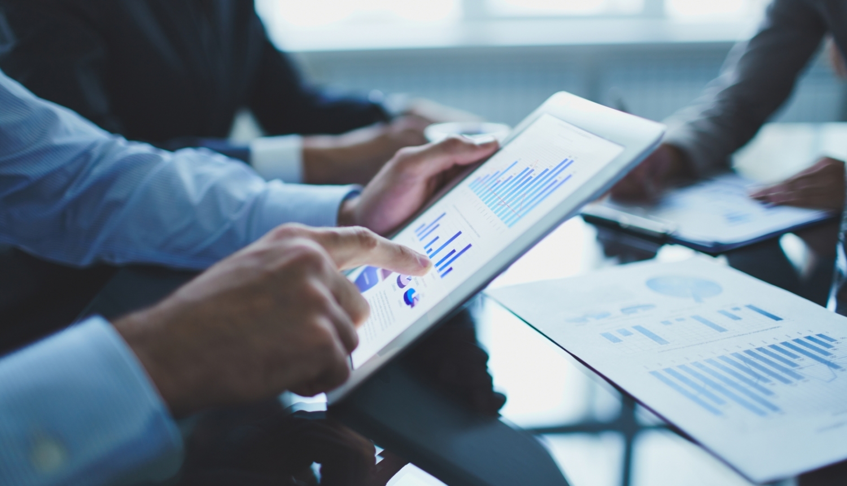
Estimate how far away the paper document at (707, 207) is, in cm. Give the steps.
Edge pixels: (581, 211), (833, 215)
Real size ≈ 32.4 cm
Size in the image = √((833 − 581)² + (215 − 211)²) = 252 px
Focal length ≈ 510 px
Distance = focal length × real size / size in the image = 510 × 32.4 / 252 = 65.6 cm
